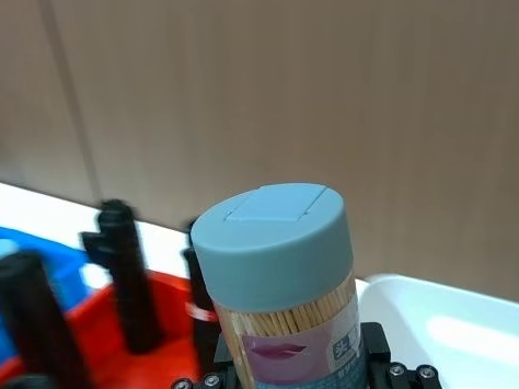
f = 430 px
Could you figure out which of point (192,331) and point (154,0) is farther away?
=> Point (154,0).
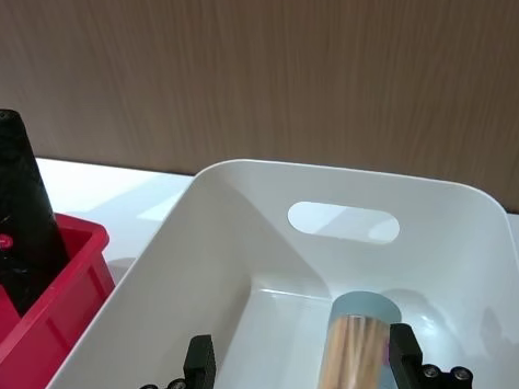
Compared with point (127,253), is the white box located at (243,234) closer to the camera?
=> Yep.
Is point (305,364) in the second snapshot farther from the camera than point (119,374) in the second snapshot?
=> Yep.
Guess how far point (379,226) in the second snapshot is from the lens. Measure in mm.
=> 402 millimeters.
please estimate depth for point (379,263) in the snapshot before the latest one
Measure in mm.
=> 506 millimeters.
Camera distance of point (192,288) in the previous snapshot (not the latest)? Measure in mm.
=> 353 millimeters.
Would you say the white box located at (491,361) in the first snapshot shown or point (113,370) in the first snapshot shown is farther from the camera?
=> Point (113,370) in the first snapshot shown.
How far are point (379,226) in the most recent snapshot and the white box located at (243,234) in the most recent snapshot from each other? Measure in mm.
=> 144 millimeters.
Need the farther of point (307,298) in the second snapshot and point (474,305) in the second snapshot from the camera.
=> Point (307,298) in the second snapshot.
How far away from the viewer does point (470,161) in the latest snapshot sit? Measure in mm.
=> 384 millimeters.
